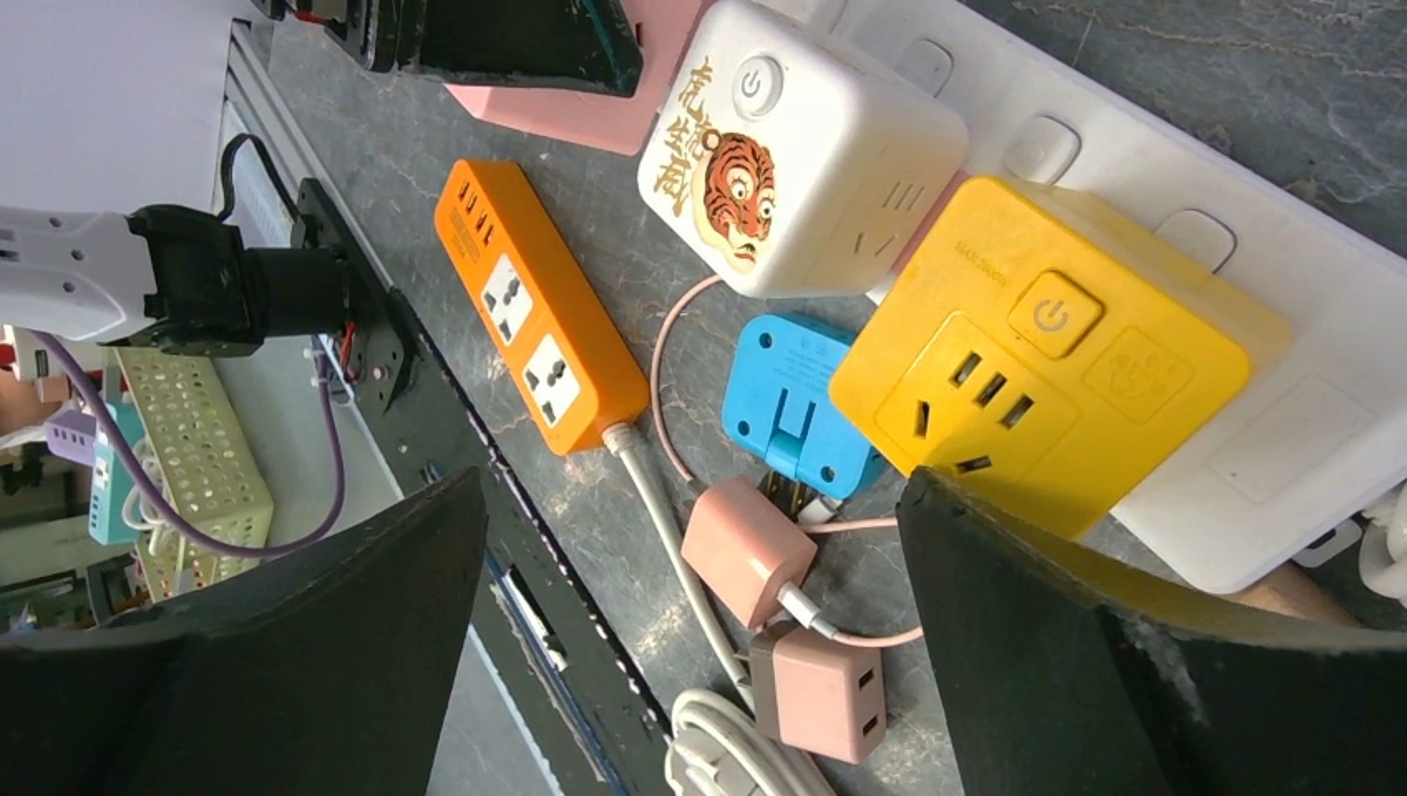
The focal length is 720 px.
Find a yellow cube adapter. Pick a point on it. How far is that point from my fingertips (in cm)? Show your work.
Where the fingertips would meet: at (692, 481), depth ≈ 15.0 cm
Yellow cube adapter: at (1057, 347), depth ≈ 12.8 cm
Forward = object depth - fingertip depth = 12.8 - 15.0 = -2.2 cm
Right of the fingertips ≈ 6.6 cm
Down from the fingertips ≈ -2.6 cm
Distance = sqrt(forward^2 + right^2 + down^2) = sqrt((-2.2)^2 + 6.6^2 + (-2.6)^2) = 7.4 cm
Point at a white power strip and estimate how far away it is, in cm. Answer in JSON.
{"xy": [1296, 455], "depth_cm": 15.4}
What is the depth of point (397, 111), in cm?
46.0
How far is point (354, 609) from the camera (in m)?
0.091
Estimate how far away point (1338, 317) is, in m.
0.147
